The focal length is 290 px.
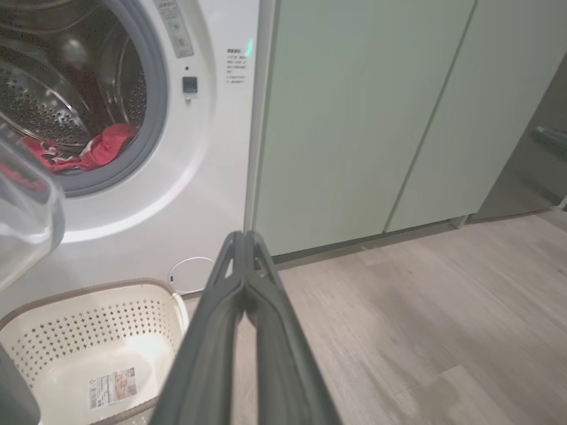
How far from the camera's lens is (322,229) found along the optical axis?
2.477 feet

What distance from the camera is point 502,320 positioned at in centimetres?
85.9

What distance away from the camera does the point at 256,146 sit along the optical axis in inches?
21.22

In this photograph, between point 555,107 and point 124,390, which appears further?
point 555,107

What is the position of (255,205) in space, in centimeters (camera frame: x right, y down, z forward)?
(-5.9, -1.5, 61.6)

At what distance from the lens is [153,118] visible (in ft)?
1.442

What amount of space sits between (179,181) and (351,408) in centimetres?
55.5

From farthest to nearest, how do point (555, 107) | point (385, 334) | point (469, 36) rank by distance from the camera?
1. point (555, 107)
2. point (385, 334)
3. point (469, 36)

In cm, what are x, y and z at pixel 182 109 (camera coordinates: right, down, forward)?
(-15.9, -16.3, 45.1)

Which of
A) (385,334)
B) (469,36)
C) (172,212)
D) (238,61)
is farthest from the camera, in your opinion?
(385,334)

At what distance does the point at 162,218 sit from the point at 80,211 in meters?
0.138

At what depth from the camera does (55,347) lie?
0.494m

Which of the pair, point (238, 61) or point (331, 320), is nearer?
point (238, 61)

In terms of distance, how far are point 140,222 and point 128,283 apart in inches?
4.85

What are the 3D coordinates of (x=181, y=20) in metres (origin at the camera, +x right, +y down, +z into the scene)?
(-0.139, -0.262, 0.388)

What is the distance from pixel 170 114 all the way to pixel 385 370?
0.686 metres

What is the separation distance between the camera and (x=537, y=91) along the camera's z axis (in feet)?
2.710

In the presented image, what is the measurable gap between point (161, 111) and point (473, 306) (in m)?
0.981

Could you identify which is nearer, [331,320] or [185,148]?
[185,148]

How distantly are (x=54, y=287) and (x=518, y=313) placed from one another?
1.209m

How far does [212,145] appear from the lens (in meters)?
0.486

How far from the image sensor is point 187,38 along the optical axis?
0.403 m

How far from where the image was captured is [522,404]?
64.1cm
